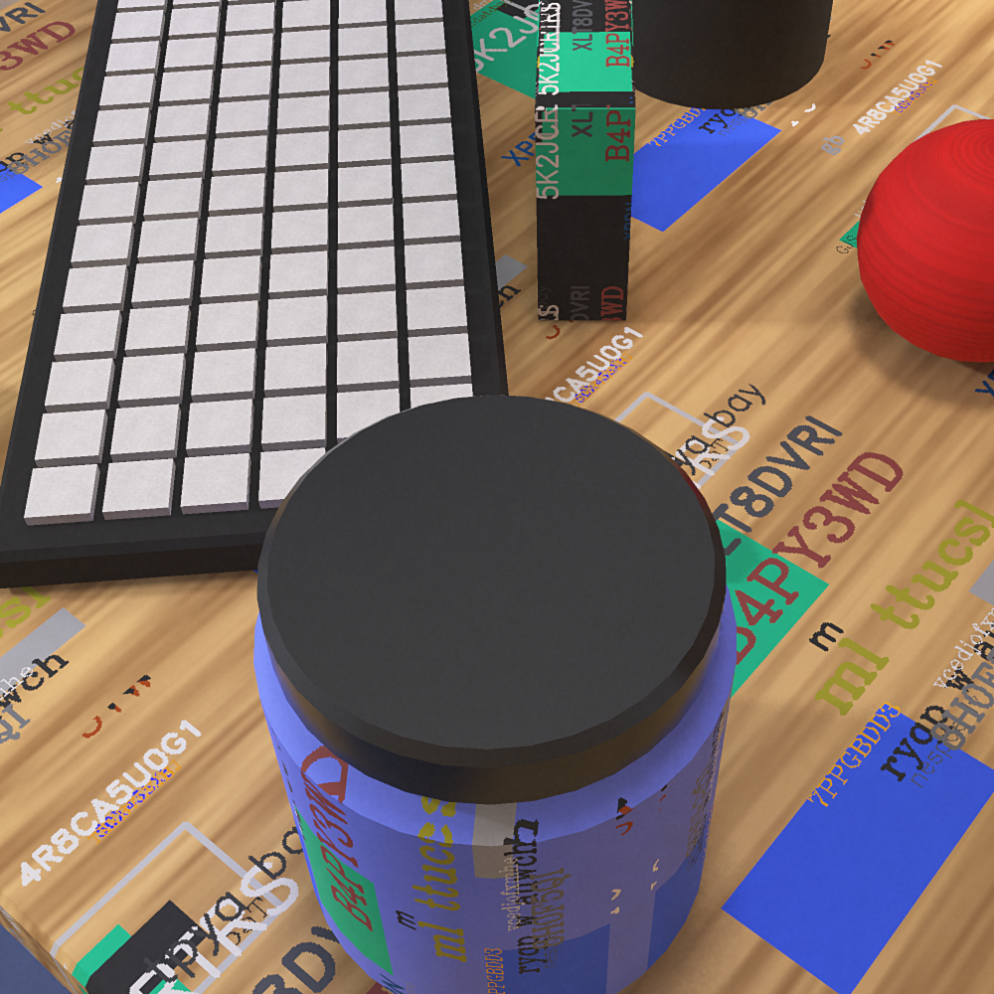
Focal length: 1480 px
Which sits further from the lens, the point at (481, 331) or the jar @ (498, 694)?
The point at (481, 331) is the farther one.
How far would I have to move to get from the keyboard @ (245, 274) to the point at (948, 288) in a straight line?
Looks like 18.9 cm.
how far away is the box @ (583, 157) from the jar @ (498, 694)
19.5 cm
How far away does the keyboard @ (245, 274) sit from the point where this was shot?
About 41.5 cm from the camera.
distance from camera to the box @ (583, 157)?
About 37.9 cm.
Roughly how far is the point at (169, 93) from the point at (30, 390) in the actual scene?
Roughly 13.1 cm in a straight line.
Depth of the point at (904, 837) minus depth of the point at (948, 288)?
My estimate is -5.6 cm.
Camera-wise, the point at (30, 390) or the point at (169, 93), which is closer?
It's the point at (30, 390).
